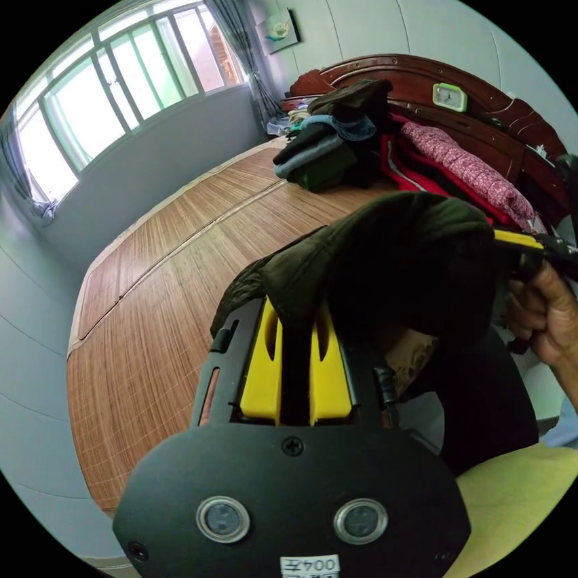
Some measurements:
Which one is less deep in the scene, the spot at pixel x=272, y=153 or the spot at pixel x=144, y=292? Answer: The spot at pixel x=144, y=292.
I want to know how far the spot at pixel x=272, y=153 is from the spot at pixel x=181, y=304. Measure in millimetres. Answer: About 1146 millimeters.
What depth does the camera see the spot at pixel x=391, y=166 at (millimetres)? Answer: About 649 millimeters.
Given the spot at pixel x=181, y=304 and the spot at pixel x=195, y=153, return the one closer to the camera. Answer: The spot at pixel x=181, y=304.
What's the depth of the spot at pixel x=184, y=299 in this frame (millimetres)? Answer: About 536 millimeters.
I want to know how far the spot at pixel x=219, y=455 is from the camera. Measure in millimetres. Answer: About 41 millimeters.
